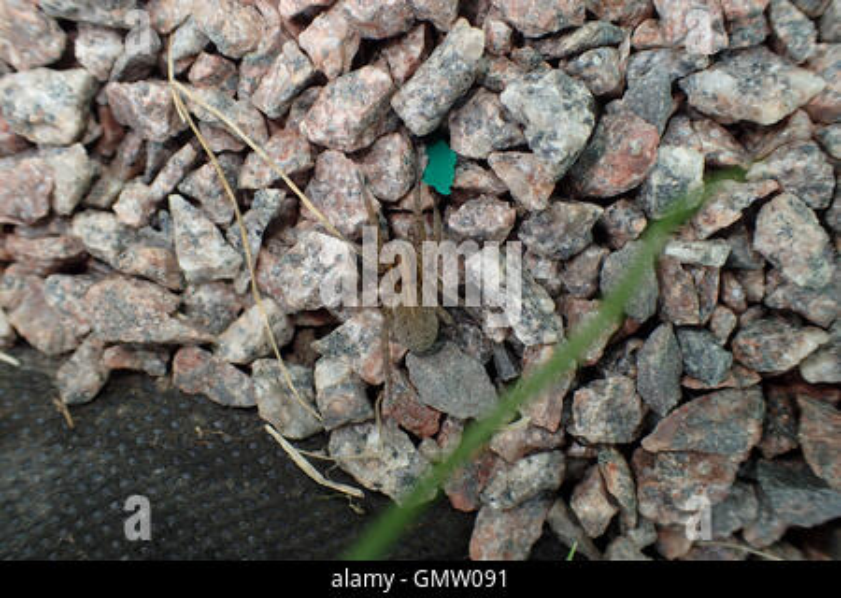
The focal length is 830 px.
distance camera the wolf spider
Reply in plain English.
The camera's distance to the wolf spider comes out to 0.146 meters.

Which has the bigger maximum extent, the wolf spider or the dry straw stem at column 249, row 256? Reply in plain English.
When the wolf spider is compared to the dry straw stem at column 249, row 256, the one with the greater longest dimension is the dry straw stem.

Between the wolf spider at column 410, row 316 and the green plastic fragment at column 440, row 167, how far is it? Reply in plain English.
The straight-line distance between the green plastic fragment at column 440, row 167 and the wolf spider at column 410, row 316 is 0.028 meters.

What is the length of the grey stone at column 440, row 79 at its widest or tallest, whichever is longer? Reply in plain English.
The true length of the grey stone at column 440, row 79, not its pixel size, is 0.020 meters.

